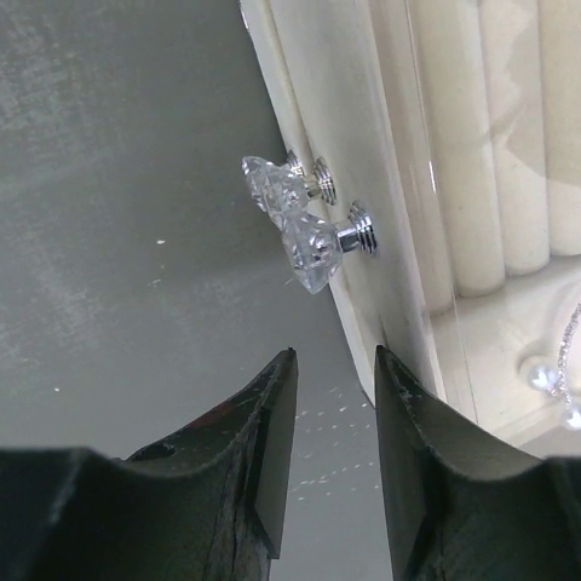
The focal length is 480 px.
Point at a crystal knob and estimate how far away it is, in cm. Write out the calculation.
Pixel: (315, 242)
Edge pixels: (290, 259), (371, 225)
Apparent span = sqrt((371 - 290)^2 + (259 - 225)^2) = 88 px
True span ≈ 2.4 cm
Distance from the camera = focal length * true span / apparent span = 480 * 2.4 / 88 = 13.1 cm
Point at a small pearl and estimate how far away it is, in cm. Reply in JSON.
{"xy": [579, 414], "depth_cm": 16.9}
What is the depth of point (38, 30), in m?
0.139
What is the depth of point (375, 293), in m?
0.142
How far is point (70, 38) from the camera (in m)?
0.143
